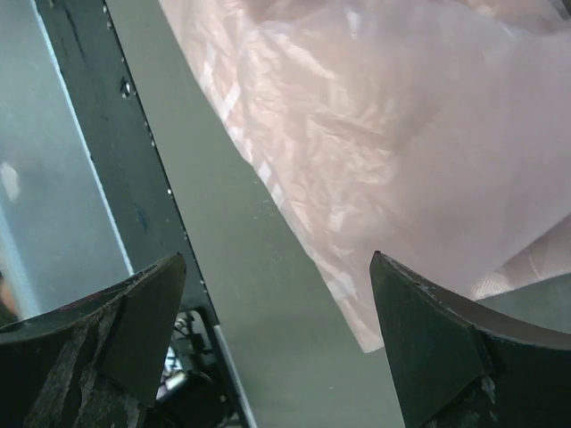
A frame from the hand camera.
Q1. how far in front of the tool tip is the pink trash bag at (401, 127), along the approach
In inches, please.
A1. Around 1.9 inches forward.

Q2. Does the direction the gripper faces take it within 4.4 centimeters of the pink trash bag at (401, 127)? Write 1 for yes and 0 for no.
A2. 0

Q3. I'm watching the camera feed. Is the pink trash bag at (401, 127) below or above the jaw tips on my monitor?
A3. In the frame, the pink trash bag at (401, 127) is above the jaw tips.

